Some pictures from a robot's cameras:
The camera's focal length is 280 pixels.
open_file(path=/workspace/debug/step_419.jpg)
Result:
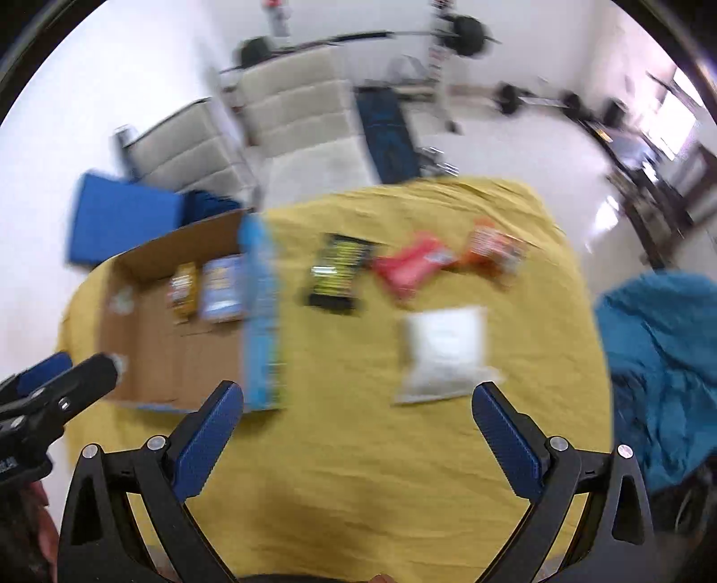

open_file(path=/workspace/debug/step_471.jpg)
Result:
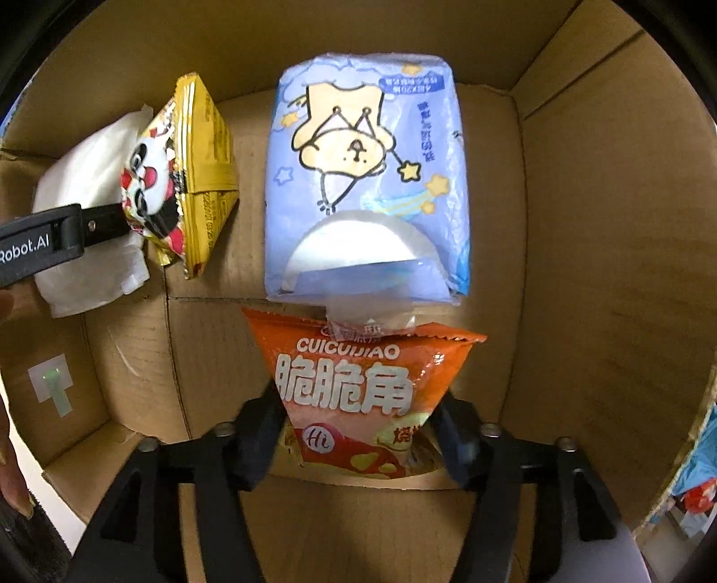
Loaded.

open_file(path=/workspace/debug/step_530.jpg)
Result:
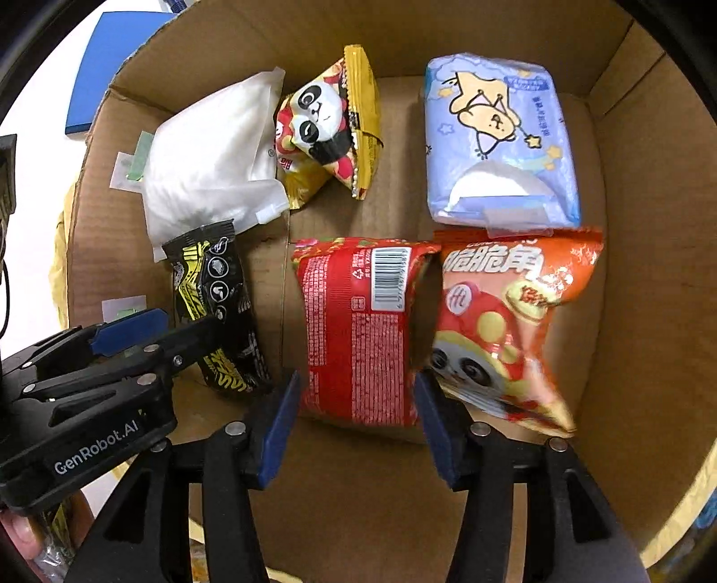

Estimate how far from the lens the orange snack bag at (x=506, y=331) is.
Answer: Relative to the camera, the orange snack bag at (x=506, y=331) sits at a depth of 8.8 centimetres.
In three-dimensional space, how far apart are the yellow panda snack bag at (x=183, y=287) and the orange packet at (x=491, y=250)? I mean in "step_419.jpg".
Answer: The yellow panda snack bag at (x=183, y=287) and the orange packet at (x=491, y=250) sit about 47.6 centimetres from each other.
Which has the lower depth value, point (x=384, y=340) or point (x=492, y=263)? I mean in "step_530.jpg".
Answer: Comparing point (x=384, y=340) with point (x=492, y=263), the nearer to the camera is point (x=492, y=263).
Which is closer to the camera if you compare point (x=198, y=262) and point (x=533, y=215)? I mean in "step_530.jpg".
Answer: Depth-wise, of point (x=198, y=262) and point (x=533, y=215), the nearer is point (x=533, y=215).
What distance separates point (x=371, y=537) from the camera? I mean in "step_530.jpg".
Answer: In camera coordinates, point (x=371, y=537) has a depth of 9.2 centimetres.
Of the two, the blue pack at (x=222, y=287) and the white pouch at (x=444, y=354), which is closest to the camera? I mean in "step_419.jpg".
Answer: Between the blue pack at (x=222, y=287) and the white pouch at (x=444, y=354), the lens is nearest to the white pouch.
